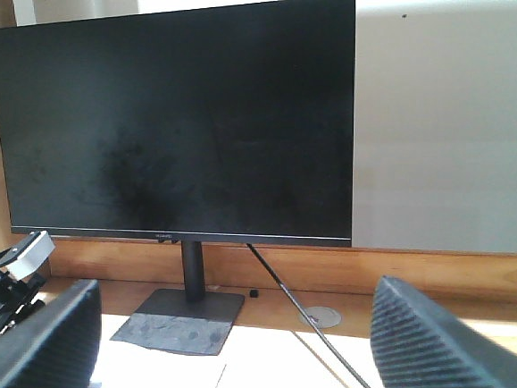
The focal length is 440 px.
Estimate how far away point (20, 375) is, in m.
0.077
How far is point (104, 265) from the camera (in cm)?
90.4
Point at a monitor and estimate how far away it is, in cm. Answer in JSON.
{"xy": [176, 125], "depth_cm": 62.3}
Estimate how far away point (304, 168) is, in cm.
59.2
